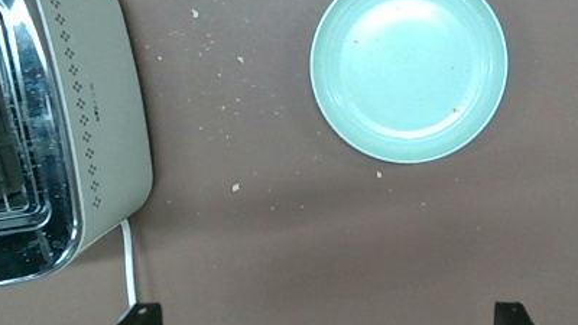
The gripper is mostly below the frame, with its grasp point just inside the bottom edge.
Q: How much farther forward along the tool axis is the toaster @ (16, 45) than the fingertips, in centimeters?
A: 23.4 cm
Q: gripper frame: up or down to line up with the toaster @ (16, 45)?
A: up
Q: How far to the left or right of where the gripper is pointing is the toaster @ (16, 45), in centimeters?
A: left by 23.6 cm
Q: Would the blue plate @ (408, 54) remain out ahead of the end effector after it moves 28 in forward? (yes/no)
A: no
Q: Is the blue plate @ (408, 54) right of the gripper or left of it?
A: right
